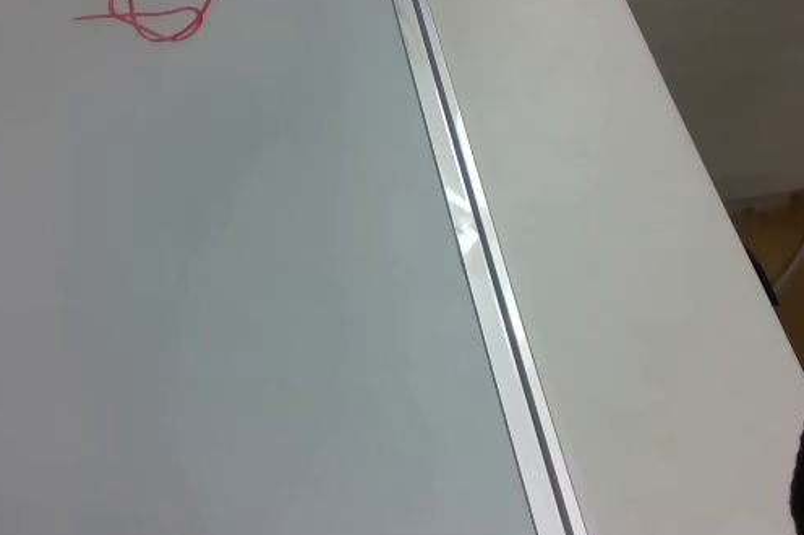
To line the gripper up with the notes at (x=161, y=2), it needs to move 108 mm left.
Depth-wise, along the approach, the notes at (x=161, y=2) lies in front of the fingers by 417 mm.
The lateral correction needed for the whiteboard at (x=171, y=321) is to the left.
